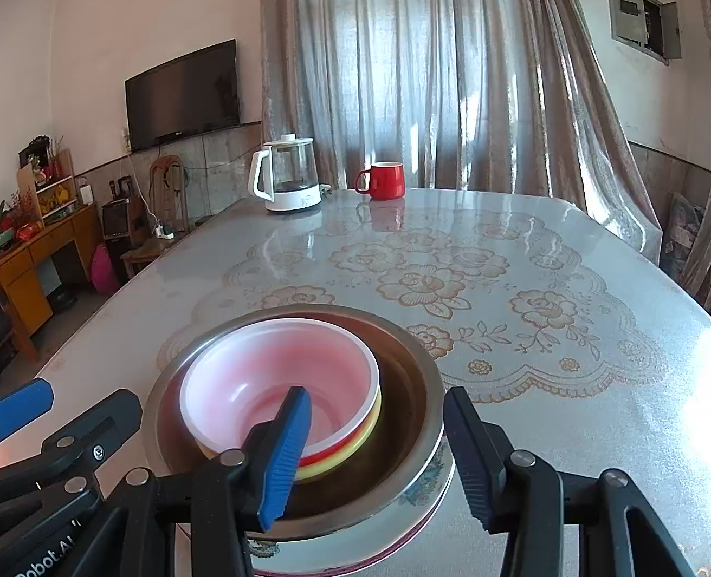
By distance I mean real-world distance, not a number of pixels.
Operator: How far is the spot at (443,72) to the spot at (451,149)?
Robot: The real-world distance between the spot at (443,72) and the spot at (451,149) is approximately 47 centimetres.
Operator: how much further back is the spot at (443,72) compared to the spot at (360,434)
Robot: Behind the spot at (360,434), at a greater camera distance, sits the spot at (443,72), by 138 centimetres.
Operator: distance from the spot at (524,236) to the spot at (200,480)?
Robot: The distance of the spot at (524,236) from the spot at (200,480) is about 63 centimetres.
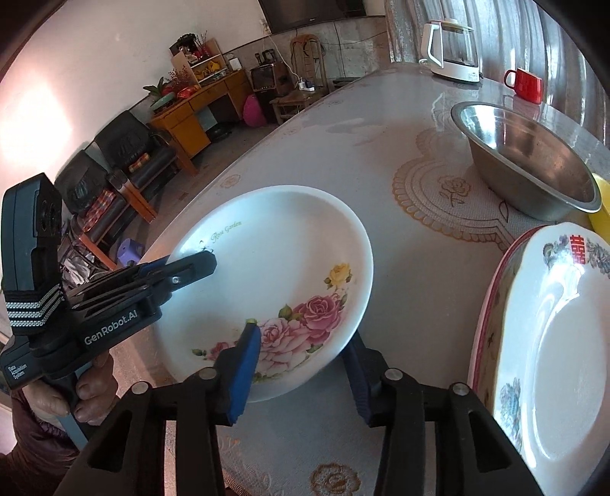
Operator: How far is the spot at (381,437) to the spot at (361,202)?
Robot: The real-world distance between the spot at (381,437) and the spot at (361,202) is approximately 16 centimetres.
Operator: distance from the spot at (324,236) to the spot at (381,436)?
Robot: The distance of the spot at (324,236) from the spot at (381,436) is about 12 centimetres.
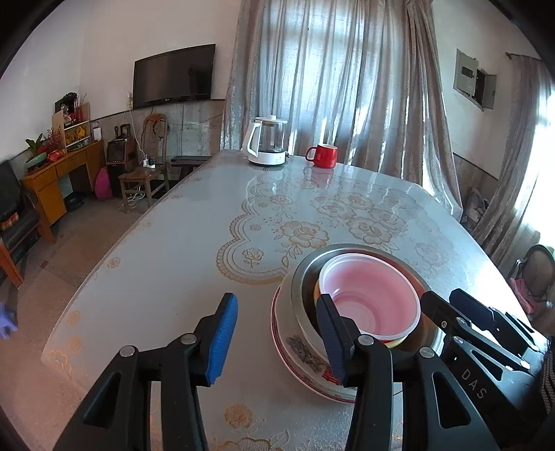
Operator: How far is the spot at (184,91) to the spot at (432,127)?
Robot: The real-world distance between the spot at (184,91) and the spot at (432,127) is approximately 238 centimetres.
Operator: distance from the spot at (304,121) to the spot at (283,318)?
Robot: The distance of the spot at (304,121) from the spot at (283,318) is about 189 centimetres.
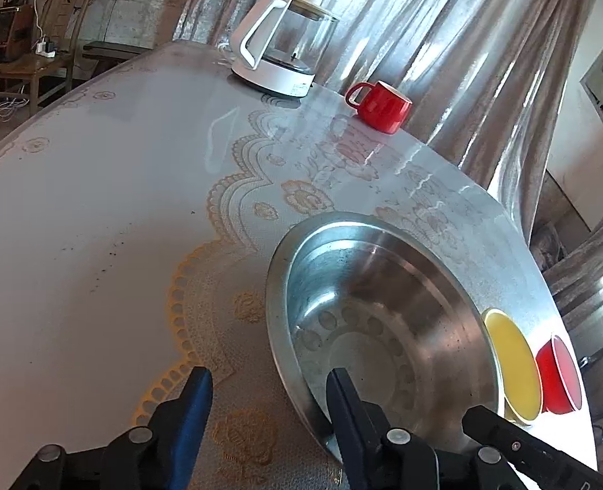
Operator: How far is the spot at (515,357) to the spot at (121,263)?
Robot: The real-world distance between the spot at (515,357) and the spot at (121,263) is approximately 36 centimetres.
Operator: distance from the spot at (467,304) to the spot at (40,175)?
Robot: The distance of the spot at (467,304) from the spot at (40,175) is about 33 centimetres.
